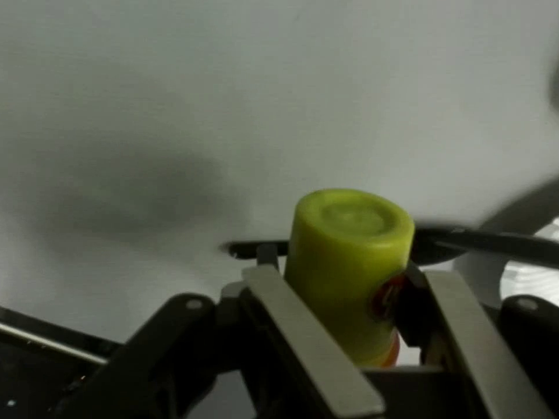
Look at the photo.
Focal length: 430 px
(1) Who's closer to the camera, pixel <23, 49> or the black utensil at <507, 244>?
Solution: Pixel <23, 49>.
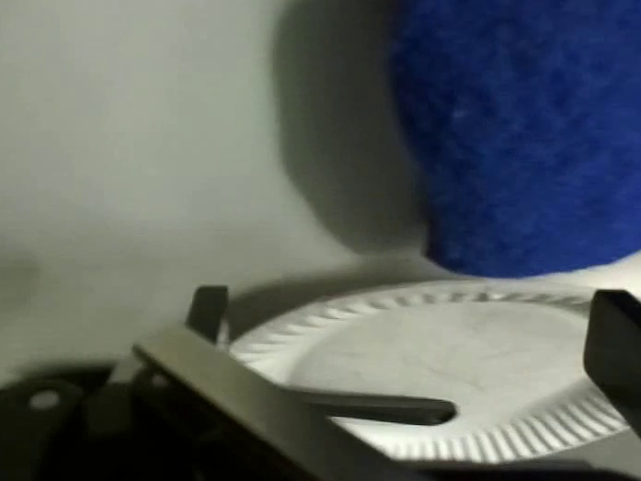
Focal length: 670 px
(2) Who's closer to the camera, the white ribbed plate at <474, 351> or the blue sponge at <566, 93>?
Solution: The blue sponge.
